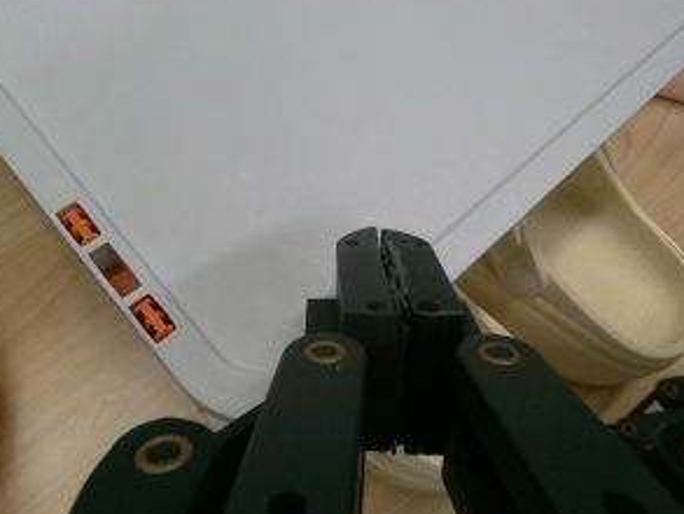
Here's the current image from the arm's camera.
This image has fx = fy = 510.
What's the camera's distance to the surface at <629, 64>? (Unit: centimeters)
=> Around 15.4 cm.
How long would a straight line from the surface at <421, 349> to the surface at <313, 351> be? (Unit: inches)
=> Around 0.7 in.
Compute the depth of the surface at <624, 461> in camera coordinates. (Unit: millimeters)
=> Around 53 mm.
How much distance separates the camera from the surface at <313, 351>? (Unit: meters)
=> Around 0.074 m.
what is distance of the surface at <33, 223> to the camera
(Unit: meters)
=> Around 0.276 m.
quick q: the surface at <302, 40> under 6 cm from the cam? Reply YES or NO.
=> NO.
